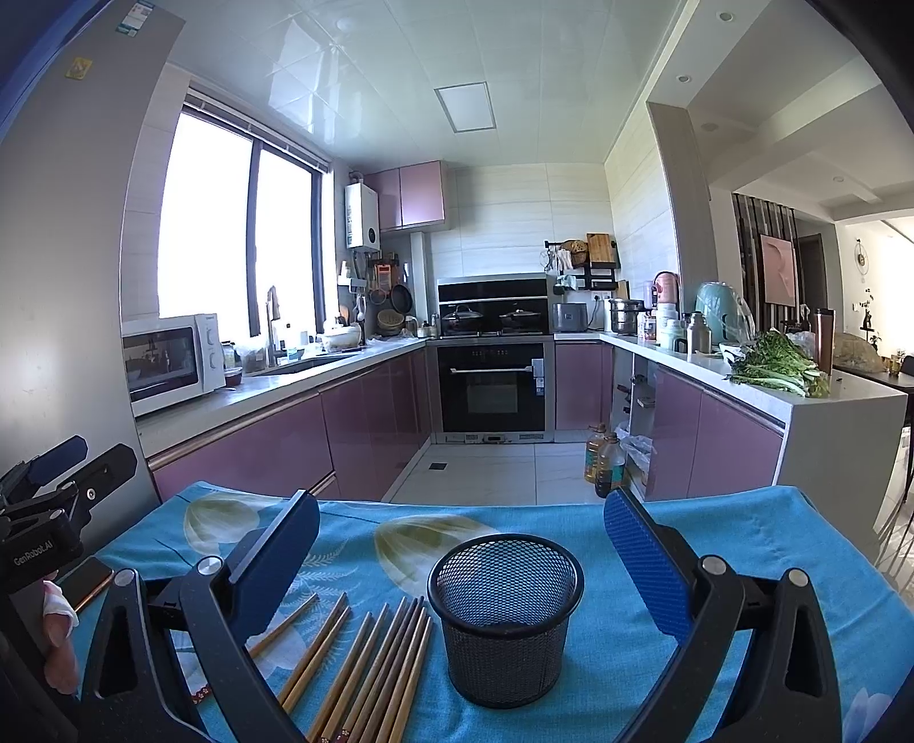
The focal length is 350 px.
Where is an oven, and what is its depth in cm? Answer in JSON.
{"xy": [493, 388], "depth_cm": 254.2}
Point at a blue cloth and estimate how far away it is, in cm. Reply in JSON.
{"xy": [372, 550], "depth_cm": 34.8}
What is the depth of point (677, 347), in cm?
119.3
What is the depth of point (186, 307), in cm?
120.5
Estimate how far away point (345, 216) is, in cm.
236.5
